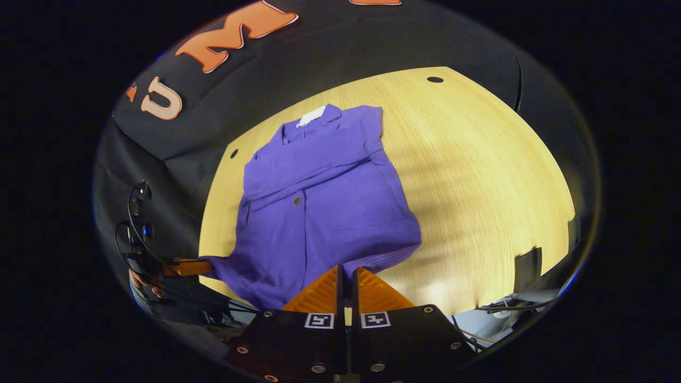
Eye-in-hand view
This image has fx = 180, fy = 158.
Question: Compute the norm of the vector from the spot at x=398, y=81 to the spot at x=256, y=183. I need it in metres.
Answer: 0.539 metres

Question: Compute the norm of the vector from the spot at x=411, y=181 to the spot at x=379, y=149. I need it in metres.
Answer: 0.088 metres

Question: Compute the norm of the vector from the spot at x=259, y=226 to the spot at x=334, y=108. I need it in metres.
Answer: 0.385 metres

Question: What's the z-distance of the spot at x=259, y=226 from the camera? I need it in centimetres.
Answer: 32.0 centimetres

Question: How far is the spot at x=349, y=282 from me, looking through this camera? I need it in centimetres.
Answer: 12.4 centimetres

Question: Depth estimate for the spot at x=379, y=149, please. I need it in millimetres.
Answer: 289 millimetres

